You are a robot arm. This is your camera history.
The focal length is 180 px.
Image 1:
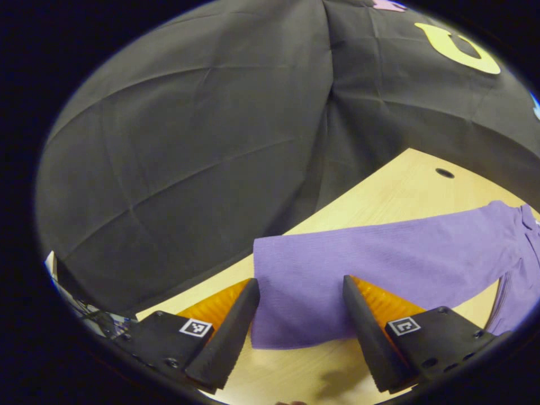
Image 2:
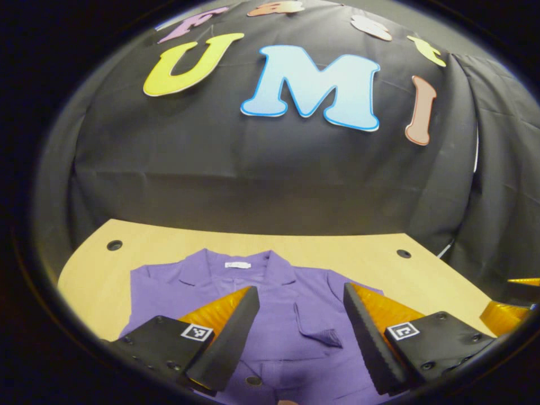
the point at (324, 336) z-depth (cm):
19.0
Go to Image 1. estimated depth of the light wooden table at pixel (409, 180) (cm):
31.4
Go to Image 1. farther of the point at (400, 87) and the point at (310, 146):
point at (310, 146)
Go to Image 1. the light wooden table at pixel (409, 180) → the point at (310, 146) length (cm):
56.9
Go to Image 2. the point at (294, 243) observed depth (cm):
51.7
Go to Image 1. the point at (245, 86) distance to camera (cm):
50.6
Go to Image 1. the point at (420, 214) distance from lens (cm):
21.8
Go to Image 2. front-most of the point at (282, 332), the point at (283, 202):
point at (282, 332)
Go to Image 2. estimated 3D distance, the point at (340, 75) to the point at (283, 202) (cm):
49.7
